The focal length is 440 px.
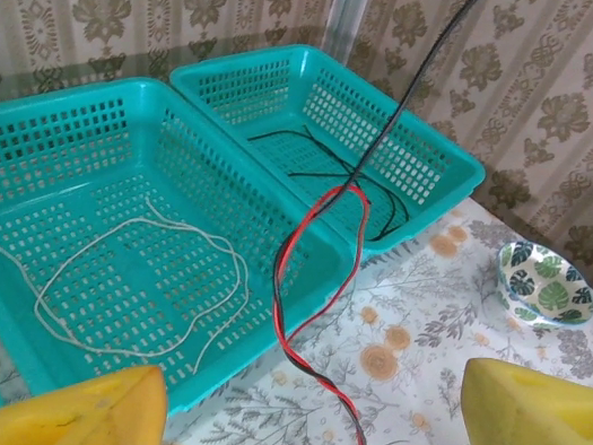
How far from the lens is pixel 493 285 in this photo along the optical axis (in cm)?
56.8

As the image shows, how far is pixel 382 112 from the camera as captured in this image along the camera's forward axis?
62.8 centimetres

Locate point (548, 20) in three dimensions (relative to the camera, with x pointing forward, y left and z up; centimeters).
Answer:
(57.2, -33.4, 26.7)

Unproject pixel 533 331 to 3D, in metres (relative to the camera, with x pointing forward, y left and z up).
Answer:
(0.530, -0.291, -0.134)

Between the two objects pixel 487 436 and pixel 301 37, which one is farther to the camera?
pixel 301 37

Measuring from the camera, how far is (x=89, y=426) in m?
0.068

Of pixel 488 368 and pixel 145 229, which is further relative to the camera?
pixel 145 229

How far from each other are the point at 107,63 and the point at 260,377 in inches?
16.44

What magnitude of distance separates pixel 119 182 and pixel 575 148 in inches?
24.24

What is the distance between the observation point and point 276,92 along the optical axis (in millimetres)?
689

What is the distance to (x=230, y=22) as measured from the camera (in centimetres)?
63.6

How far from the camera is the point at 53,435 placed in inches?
2.90

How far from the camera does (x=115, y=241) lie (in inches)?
18.83

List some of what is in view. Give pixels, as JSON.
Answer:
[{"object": "white cable", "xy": [144, 279]}]

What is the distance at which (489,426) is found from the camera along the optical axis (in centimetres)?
8.1

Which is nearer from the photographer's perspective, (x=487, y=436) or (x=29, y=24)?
(x=487, y=436)

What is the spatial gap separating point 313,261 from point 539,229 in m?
0.458

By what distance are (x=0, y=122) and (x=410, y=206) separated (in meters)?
0.498
